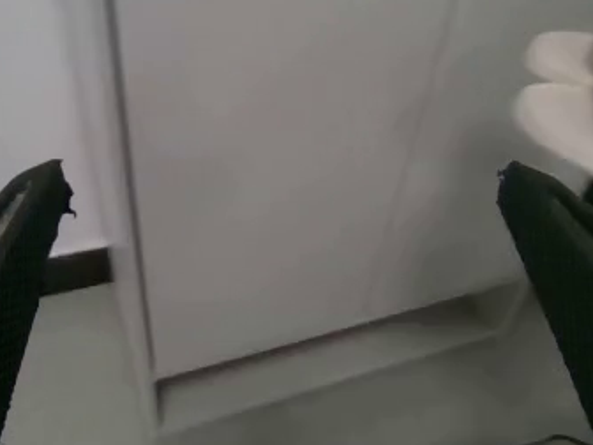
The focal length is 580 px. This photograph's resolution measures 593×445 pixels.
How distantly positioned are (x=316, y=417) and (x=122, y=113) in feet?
1.535

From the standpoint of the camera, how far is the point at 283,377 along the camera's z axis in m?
0.686

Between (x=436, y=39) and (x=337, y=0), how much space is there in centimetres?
9.0

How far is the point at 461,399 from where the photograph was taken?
2.355 ft

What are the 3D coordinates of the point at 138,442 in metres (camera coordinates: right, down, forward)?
(-0.172, 0.238, 0.618)

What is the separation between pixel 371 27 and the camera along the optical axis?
366mm

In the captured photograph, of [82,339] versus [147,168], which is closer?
[147,168]

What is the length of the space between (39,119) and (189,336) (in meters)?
0.271

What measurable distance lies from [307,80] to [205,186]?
99 mm

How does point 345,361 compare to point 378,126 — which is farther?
point 345,361

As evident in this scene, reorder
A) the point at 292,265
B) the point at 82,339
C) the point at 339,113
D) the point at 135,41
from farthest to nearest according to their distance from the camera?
the point at 82,339
the point at 292,265
the point at 339,113
the point at 135,41

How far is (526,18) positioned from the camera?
418 millimetres

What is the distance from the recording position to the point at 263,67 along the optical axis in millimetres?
350

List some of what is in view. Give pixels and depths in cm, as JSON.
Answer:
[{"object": "cabinet", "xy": [277, 106], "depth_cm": 37.6}]

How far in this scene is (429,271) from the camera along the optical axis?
62.1cm

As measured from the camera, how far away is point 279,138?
39.5 cm

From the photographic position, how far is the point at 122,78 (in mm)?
309

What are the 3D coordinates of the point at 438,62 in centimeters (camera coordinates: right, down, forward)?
(9.8, -11.3, 41.2)
